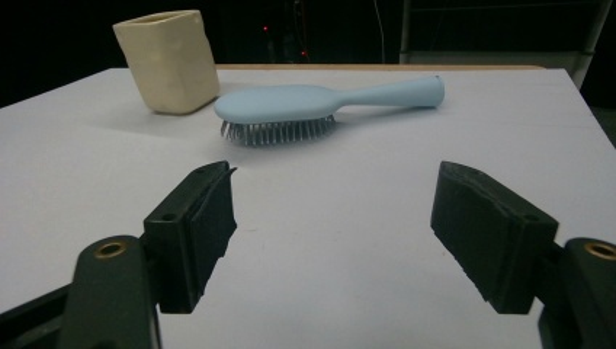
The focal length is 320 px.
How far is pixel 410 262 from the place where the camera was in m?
0.17

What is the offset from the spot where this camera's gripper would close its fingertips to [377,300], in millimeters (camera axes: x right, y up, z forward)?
(27, -55, 47)

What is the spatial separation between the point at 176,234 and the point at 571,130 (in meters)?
0.31

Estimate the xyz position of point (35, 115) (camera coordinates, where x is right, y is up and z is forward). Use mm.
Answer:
(-394, 87, 455)

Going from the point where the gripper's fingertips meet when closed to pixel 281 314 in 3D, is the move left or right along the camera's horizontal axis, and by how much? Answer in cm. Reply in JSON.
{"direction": "left", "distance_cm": 2.2}

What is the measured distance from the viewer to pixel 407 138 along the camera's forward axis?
279mm

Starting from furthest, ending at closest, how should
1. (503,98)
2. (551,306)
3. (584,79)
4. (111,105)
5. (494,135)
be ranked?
(584,79), (111,105), (503,98), (494,135), (551,306)

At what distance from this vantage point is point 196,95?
0.39 metres

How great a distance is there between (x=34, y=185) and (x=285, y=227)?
0.25m

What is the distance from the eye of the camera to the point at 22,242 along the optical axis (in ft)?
0.74

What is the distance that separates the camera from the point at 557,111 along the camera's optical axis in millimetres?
282

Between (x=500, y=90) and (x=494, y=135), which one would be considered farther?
(x=500, y=90)

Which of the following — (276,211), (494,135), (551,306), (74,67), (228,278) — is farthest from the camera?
(74,67)

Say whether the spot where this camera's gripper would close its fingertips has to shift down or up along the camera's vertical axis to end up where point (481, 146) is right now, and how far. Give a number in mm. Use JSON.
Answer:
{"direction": "up", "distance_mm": 32}

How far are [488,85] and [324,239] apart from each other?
287 mm

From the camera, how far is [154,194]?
256 mm

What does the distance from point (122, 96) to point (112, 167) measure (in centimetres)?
23.8

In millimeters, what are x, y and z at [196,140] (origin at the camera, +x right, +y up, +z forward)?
(-114, 37, 327)

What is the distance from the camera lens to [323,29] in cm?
176.1

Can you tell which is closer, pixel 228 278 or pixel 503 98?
pixel 228 278

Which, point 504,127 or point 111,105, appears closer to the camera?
point 504,127

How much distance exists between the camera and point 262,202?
0.756ft

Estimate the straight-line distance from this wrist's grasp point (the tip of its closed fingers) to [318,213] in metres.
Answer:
0.10

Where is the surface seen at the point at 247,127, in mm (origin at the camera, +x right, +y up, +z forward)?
(-56, 46, 300)

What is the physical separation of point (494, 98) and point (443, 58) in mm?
1342

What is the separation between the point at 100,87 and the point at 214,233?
0.58 meters

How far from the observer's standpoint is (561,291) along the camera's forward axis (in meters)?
0.06
